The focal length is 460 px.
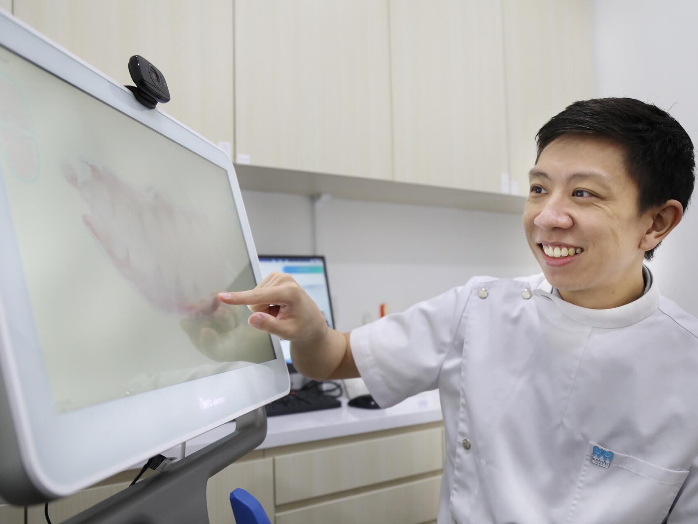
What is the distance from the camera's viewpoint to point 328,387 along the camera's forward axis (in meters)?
1.57

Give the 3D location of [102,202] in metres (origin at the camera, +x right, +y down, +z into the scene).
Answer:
(-0.24, -0.06, 0.46)

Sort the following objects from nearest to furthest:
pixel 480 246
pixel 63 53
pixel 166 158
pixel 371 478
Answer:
pixel 63 53 → pixel 166 158 → pixel 371 478 → pixel 480 246

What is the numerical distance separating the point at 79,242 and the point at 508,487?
77cm

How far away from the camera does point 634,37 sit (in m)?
2.14

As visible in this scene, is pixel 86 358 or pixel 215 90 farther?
pixel 215 90

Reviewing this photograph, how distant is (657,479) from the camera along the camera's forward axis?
2.39ft

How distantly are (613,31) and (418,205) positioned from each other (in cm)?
127

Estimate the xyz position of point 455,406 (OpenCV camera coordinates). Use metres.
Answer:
(0.22, 0.30, 0.96)

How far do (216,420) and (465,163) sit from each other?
155 cm

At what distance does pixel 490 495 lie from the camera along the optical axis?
828mm

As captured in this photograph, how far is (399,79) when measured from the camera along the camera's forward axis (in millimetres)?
1676

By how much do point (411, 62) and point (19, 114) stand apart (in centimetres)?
155

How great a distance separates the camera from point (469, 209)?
2270 millimetres

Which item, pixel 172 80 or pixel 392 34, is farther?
pixel 392 34

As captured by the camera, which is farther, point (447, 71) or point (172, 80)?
point (447, 71)

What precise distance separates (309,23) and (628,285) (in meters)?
1.24

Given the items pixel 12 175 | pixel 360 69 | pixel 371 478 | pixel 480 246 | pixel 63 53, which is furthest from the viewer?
pixel 480 246

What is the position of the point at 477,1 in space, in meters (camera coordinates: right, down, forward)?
(0.53, -1.07, 1.90)

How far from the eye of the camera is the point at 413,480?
53.4 inches

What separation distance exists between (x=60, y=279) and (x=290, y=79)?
1237mm

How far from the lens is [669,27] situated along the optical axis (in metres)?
2.00

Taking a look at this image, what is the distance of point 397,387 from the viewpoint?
0.97m
